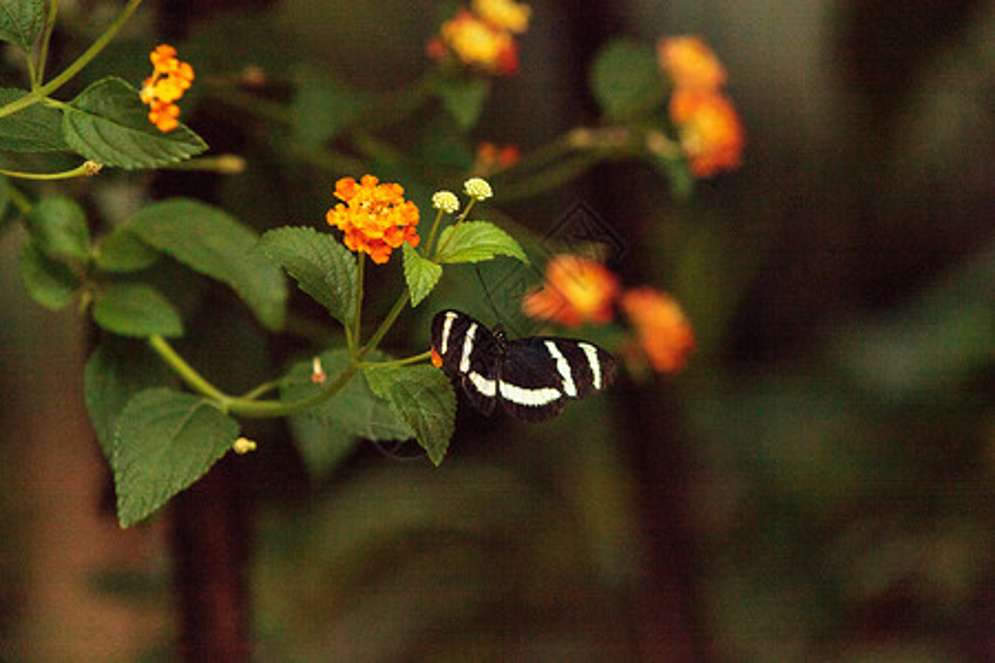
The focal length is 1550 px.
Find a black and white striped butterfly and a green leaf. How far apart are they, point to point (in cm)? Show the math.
Black and white striped butterfly: at (518, 367), depth ≈ 51.2 cm
Green leaf: at (215, 253), depth ≈ 61.0 cm
Gap in the image plane ≈ 12.6 cm
Depth gap = 61.0 − 51.2 = 9.8 cm
Distance = √(gap in the image plane² + depth gap²) = √(12.6² + 9.8²) = 16.0 cm
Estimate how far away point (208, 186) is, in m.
0.726
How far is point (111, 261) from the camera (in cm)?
61.3
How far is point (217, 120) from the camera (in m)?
0.736
